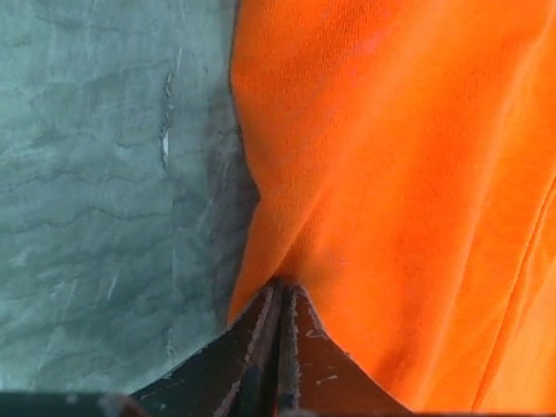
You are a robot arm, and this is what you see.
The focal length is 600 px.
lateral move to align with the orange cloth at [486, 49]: right: 48 millimeters
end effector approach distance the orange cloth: 42 millimeters
